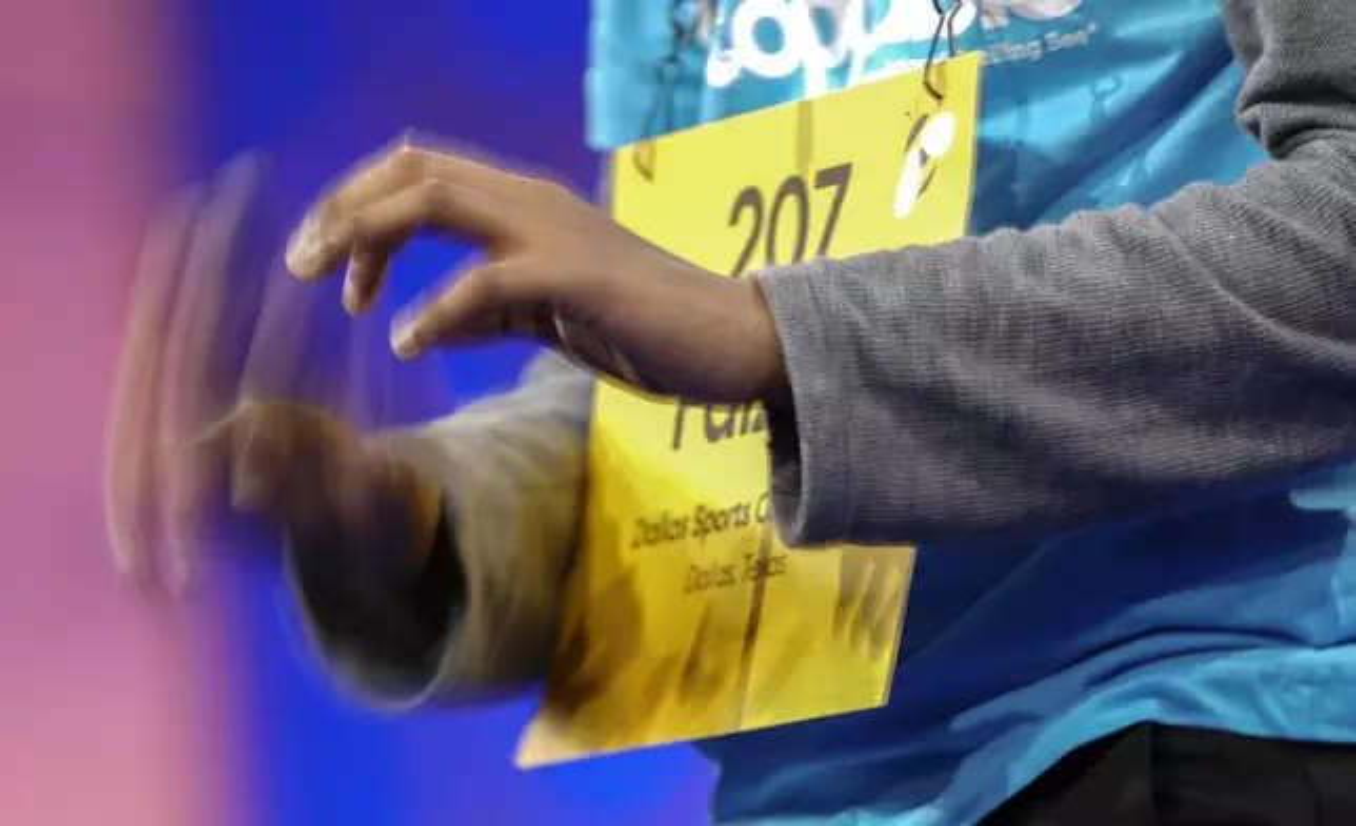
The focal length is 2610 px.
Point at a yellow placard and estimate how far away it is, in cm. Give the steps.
Position in the image: (702, 466)
Edges: (651, 744), (841, 93)
Apparent size = sqrt((841 - 651)**2 + (744 - 93)**2) = 678 px
Real size ~ 26.5 cm
Distance from the camera = focal length * real size / apparent size = 2610 * 26.5 / 678 = 102.0 cm
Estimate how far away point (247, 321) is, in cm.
93.5
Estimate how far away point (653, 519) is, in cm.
104.6
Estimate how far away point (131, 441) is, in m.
0.927
